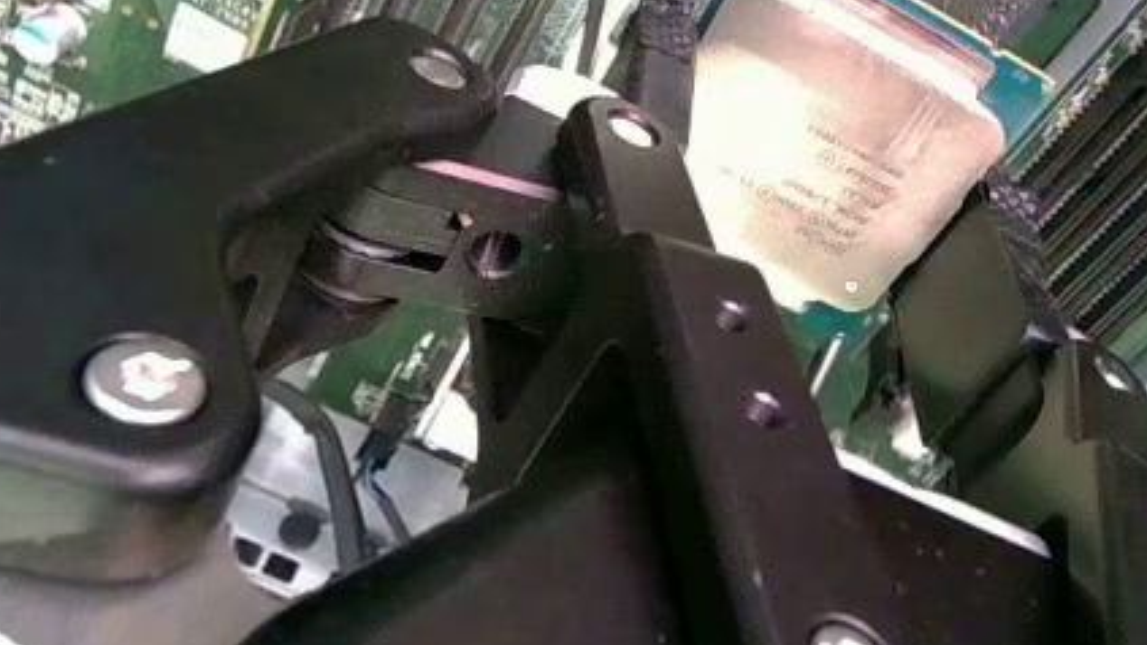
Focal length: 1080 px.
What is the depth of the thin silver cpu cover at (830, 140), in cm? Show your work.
Real size ≈ 4.2 cm
Endpoints: (703, 39), (939, 226)
Size in the image = sqrt((939 - 703)^2 + (226 - 39)^2) = 301 px
Depth = focal length * real size / size in the image = 1080 * 4.2 / 301 = 15.1 cm
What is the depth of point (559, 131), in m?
0.113
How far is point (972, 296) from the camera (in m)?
0.141
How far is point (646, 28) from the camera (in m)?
0.134
